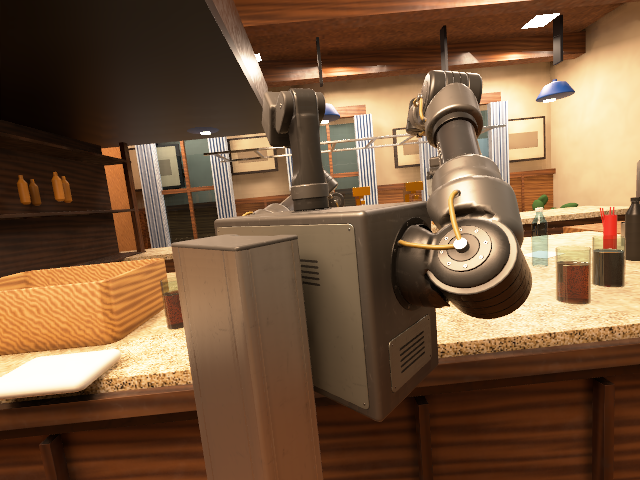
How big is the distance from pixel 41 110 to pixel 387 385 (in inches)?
123.11

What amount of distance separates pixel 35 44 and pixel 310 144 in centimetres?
183.1

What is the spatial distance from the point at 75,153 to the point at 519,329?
3.588m

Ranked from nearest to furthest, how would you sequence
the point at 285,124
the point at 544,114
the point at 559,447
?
the point at 285,124
the point at 559,447
the point at 544,114

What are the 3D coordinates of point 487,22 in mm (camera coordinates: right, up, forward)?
(1904, 2473, 3656)

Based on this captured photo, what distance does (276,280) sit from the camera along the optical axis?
0.388 m

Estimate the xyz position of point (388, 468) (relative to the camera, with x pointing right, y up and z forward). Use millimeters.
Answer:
(206, -686, 966)

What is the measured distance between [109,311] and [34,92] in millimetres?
1886

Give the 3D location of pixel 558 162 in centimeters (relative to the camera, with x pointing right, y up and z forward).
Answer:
(346.7, 112.7, 467.5)

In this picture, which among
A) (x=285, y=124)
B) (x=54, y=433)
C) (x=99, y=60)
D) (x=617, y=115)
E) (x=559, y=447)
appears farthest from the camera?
(x=617, y=115)

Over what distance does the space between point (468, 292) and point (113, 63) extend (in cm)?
218.5

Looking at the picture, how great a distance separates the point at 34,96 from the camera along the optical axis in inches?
83.16

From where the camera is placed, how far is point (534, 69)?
15.260 ft

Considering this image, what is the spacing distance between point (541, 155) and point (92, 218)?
585.9 centimetres

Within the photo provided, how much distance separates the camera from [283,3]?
2707 millimetres

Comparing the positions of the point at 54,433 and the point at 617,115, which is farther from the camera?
the point at 617,115

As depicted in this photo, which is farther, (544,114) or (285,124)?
(544,114)

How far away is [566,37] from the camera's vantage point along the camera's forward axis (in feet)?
13.215

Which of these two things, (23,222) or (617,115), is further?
(617,115)

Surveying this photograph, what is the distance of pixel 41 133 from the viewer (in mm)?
2857

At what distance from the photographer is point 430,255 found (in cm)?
39.0

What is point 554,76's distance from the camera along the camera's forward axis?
4.592 meters

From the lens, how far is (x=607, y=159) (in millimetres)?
3904
